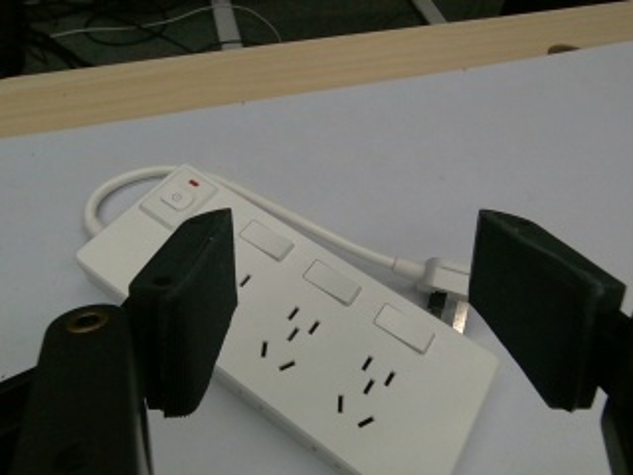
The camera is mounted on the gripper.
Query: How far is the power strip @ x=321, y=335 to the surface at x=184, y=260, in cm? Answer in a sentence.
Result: The distance from the power strip @ x=321, y=335 to the surface at x=184, y=260 is 14 centimeters.
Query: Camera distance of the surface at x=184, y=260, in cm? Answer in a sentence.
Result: The z-distance from the camera to the surface at x=184, y=260 is 8 centimeters.
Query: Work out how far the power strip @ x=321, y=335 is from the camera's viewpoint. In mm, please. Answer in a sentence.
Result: Seen from the camera, the power strip @ x=321, y=335 lies at a depth of 213 millimeters.
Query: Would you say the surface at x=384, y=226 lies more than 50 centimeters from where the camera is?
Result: no
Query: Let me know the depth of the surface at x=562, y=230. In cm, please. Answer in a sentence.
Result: Relative to the camera, the surface at x=562, y=230 sits at a depth of 29 centimeters.
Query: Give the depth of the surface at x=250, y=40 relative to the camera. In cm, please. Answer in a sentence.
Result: The z-distance from the camera to the surface at x=250, y=40 is 139 centimeters.
